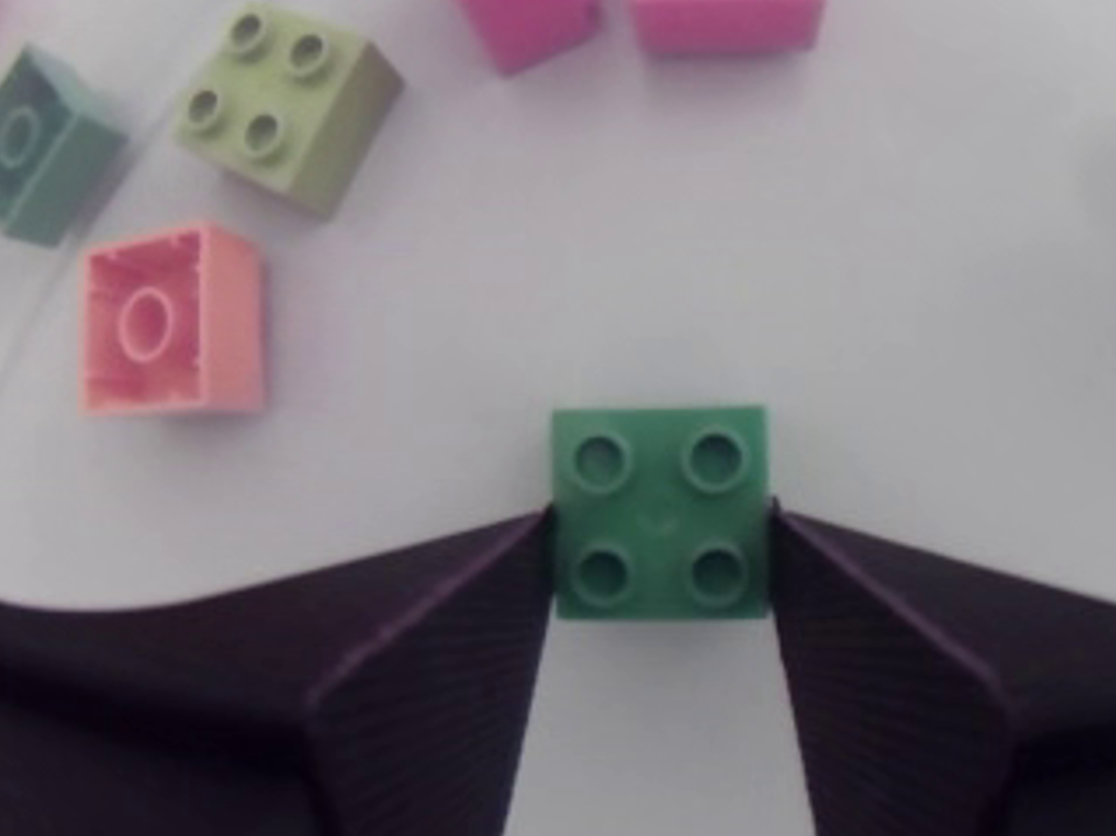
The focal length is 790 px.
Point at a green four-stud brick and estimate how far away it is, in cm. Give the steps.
Pixel: (662, 508)
Endpoints: (662, 411), (662, 620)
Size in the image = 620 - 411 = 209 px
Physical size ~ 2.8 cm
Depth = focal length * physical size / size in the image = 790 * 2.8 / 209 = 10.6 cm
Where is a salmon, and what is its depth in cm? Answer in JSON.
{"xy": [173, 323], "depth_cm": 11.9}
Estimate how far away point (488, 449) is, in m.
0.133
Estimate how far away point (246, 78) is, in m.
0.126
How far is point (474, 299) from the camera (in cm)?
13.7
